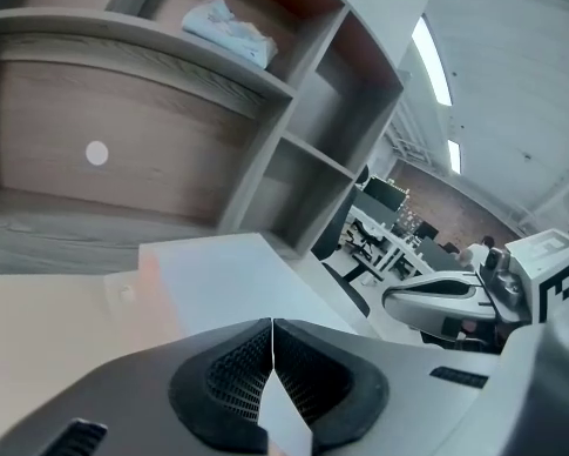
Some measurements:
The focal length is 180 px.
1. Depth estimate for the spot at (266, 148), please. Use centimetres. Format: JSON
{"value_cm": 29.1}
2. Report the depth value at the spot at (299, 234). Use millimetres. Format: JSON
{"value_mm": 562}
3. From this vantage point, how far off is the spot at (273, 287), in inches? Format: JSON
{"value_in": 11.1}
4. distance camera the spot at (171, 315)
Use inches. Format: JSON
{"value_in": 7.9}
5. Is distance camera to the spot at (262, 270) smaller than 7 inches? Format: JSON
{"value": false}
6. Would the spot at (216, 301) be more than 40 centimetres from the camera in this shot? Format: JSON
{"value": false}
